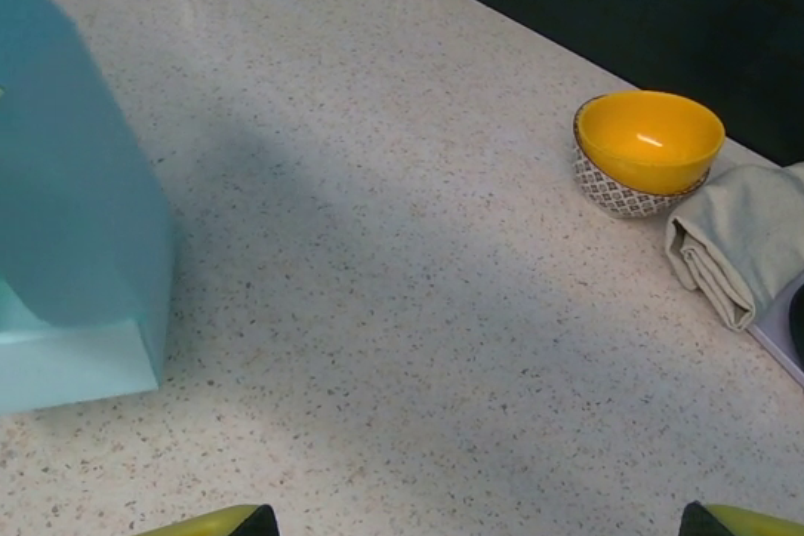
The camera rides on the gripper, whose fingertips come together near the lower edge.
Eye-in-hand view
Which way should the end effector shift to line up with the box seen at column 70, row 253, left or right?
=> Left
How much does the wrist need to advance for the fingertips to be even with the box seen at column 70, row 253?
=> Approx. 15.3 centimetres
